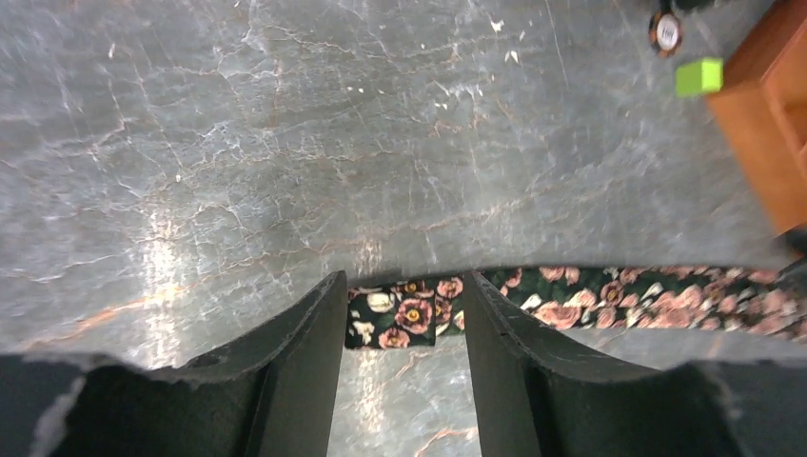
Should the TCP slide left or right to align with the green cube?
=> right
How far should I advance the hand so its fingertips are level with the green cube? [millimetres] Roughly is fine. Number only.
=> 243
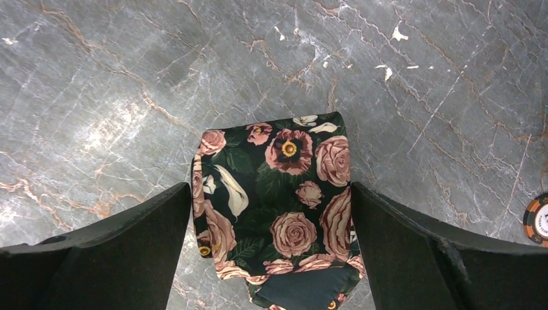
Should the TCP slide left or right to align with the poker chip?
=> right
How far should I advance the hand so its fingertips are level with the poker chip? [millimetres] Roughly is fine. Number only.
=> 12
